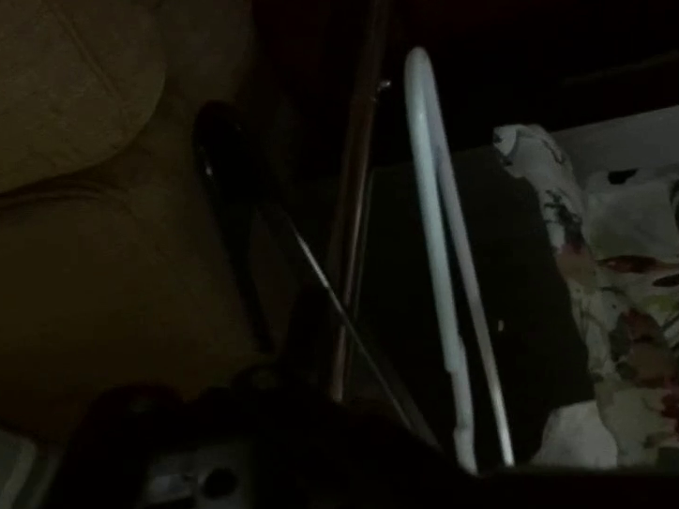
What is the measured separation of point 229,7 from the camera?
71.4 cm

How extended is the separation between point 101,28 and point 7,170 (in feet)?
0.422

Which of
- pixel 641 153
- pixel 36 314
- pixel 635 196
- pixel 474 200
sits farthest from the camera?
pixel 36 314

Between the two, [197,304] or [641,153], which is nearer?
[641,153]

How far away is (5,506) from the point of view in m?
0.976

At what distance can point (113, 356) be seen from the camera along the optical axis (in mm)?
708

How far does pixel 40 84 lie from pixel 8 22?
0.043m

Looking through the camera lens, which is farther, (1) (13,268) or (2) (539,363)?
(2) (539,363)

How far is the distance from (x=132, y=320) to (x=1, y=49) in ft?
0.921

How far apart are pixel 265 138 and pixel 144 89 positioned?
0.246m

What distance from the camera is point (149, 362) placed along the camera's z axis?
2.319ft

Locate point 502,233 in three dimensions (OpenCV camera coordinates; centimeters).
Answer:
(14.4, -1.8, 59.8)

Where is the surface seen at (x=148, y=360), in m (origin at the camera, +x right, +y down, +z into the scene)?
(-0.190, 0.106, 0.707)

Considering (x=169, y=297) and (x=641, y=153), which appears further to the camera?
(x=169, y=297)

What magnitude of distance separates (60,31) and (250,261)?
27.4 cm

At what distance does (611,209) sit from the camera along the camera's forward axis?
15.16 inches

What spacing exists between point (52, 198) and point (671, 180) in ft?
1.436

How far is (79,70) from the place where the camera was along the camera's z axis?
0.475 meters

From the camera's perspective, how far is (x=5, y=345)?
72.1 cm

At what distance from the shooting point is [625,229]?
0.372 meters

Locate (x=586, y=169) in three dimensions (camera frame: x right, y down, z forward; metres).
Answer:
(0.177, -0.061, 0.480)

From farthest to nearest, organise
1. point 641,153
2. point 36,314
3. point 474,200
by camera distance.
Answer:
point 36,314 > point 474,200 > point 641,153

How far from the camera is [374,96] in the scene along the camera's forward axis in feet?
1.608
